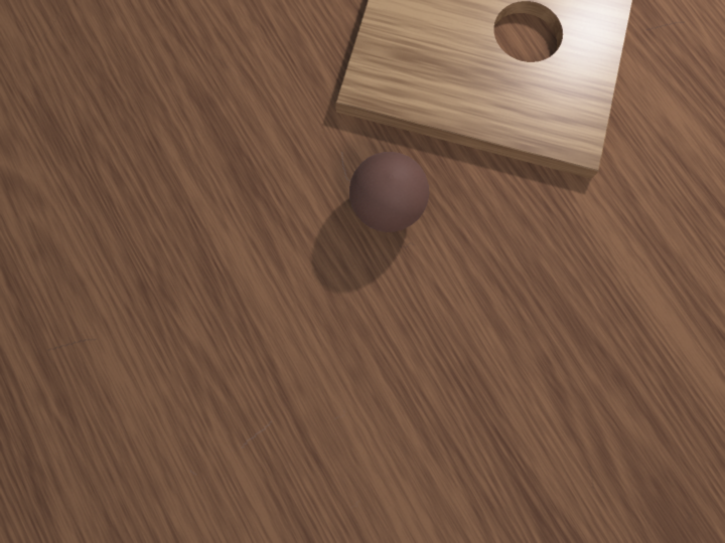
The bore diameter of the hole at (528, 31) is 1.5 inches.
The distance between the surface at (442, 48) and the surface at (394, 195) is 4.1 inches.
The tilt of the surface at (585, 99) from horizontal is 0 degrees.
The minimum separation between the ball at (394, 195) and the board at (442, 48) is 1.0 inches.
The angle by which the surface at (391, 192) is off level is 22 degrees.
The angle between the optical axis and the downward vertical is 14 degrees.
